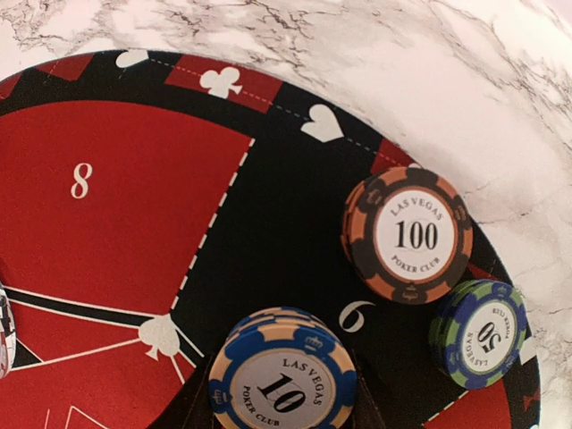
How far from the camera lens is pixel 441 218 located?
0.082m

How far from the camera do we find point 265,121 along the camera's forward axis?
106 millimetres

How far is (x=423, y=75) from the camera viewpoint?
0.114 metres

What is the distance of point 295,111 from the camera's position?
4.20 inches

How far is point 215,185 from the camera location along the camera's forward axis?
0.102 metres

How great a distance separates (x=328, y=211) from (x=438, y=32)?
10.7 centimetres

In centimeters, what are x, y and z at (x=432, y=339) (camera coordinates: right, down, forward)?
(5.5, 4.5, 9.5)

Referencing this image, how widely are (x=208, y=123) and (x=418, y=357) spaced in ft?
0.375

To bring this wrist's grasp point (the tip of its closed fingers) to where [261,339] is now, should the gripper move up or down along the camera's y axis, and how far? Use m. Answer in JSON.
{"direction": "up", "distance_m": 0.020}

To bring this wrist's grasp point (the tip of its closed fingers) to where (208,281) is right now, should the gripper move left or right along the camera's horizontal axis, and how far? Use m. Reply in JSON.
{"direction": "left", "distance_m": 0.024}

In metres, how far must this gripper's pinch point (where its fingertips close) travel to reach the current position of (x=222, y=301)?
0.030

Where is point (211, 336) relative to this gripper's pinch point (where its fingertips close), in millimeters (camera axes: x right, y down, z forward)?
(-24, -10, 2)

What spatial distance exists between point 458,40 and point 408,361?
14.7cm

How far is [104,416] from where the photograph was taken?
0.089 metres

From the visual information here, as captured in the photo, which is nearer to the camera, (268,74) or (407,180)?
(407,180)

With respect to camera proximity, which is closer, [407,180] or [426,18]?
[407,180]

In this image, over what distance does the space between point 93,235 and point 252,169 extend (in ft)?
0.207

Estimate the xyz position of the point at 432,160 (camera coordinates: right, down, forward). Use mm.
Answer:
(60, -20, 109)

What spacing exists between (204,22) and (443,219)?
0.396ft

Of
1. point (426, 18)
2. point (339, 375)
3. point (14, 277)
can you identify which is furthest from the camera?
point (426, 18)

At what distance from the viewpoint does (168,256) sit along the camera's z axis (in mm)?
99

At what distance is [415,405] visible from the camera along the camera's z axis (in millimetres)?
94

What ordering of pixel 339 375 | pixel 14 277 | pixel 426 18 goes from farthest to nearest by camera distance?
pixel 426 18 → pixel 14 277 → pixel 339 375

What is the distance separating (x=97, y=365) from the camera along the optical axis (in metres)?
0.092

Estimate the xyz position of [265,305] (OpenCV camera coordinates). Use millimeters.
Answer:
(-4, 30, 98)

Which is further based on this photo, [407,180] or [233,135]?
[233,135]
